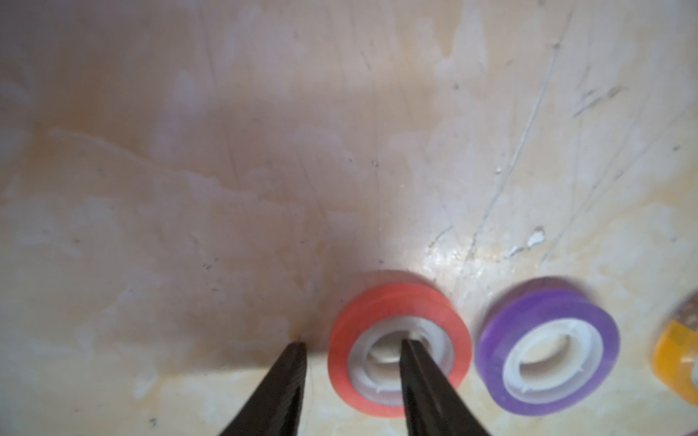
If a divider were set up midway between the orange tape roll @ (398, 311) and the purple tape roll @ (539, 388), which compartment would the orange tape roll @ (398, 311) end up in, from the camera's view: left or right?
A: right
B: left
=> B: left
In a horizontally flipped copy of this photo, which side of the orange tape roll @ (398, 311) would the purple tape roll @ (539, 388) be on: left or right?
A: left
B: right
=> A: left
